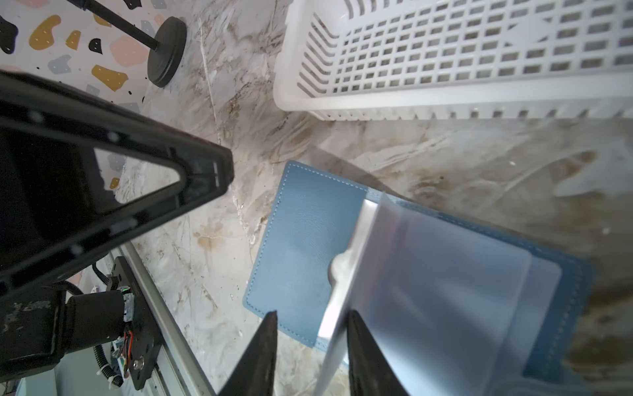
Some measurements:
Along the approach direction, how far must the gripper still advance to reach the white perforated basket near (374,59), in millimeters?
~121 millimeters

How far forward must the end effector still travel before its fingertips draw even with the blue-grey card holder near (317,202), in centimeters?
~7 centimeters

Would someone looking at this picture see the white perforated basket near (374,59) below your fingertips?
no

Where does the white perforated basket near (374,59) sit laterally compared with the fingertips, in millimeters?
right 47 millimeters

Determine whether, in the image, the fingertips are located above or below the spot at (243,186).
below

